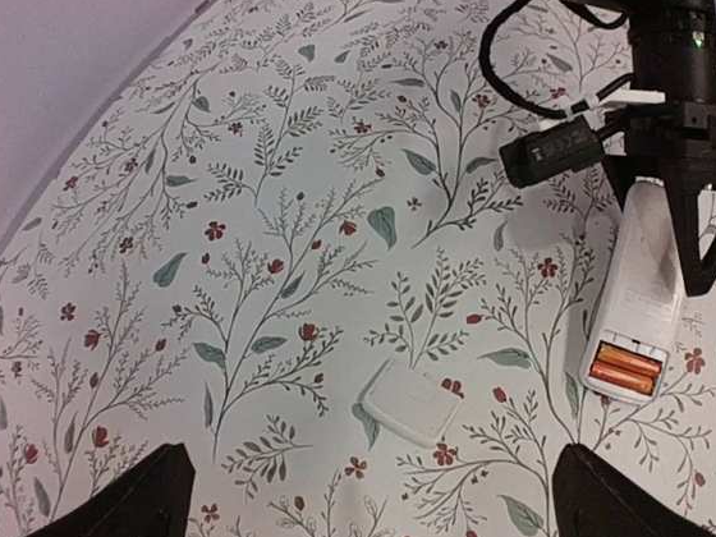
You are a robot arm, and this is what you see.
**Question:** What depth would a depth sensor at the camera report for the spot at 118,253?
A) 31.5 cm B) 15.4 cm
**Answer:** A

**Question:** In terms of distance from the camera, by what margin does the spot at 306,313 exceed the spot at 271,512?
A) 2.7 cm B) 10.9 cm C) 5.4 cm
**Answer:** C

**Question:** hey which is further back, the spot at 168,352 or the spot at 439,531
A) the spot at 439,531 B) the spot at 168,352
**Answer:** B

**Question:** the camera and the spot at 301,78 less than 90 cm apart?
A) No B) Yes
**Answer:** B

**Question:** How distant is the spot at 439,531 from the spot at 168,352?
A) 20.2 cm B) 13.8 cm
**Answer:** A

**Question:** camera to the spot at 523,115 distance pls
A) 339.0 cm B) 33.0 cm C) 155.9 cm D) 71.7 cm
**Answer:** B

